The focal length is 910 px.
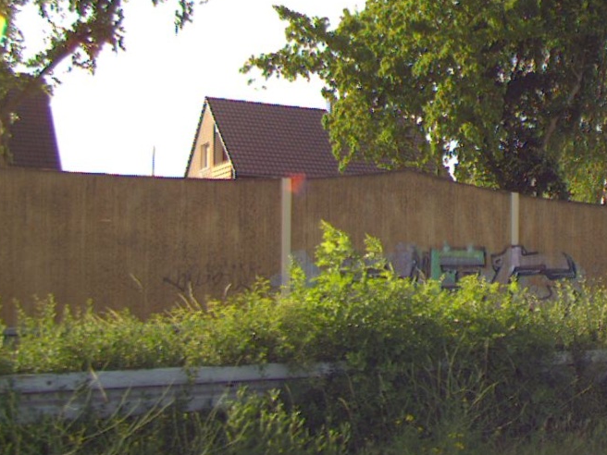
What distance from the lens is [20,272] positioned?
59.4ft

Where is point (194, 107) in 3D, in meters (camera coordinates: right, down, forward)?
(-5.25, -5.74, 47.19)

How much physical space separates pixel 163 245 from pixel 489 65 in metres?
13.2

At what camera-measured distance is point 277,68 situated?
31.8 meters

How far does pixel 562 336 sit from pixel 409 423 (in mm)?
1756

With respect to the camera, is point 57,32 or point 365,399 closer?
point 365,399

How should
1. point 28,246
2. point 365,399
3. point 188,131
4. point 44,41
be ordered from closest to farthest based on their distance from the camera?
point 365,399 → point 28,246 → point 44,41 → point 188,131

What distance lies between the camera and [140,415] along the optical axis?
20.8 feet

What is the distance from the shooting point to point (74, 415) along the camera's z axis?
6.18m

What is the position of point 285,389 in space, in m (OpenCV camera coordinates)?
(-0.11, 1.14, 6.71)

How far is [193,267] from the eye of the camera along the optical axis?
19.3 metres

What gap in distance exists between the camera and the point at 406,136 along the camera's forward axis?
28.1 m

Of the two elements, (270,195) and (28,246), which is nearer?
(28,246)

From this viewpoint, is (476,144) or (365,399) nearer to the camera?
(365,399)

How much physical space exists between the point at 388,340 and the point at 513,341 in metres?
1.13

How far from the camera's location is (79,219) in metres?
18.5

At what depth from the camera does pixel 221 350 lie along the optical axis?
6.74 meters

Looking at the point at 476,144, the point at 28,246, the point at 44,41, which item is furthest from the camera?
the point at 476,144

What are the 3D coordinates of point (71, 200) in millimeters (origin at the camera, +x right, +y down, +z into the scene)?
(-4375, -489, 18495)

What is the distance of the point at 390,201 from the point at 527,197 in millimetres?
3964

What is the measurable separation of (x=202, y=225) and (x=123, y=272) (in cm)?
182

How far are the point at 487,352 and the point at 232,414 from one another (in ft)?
8.02

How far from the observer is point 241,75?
30.6m
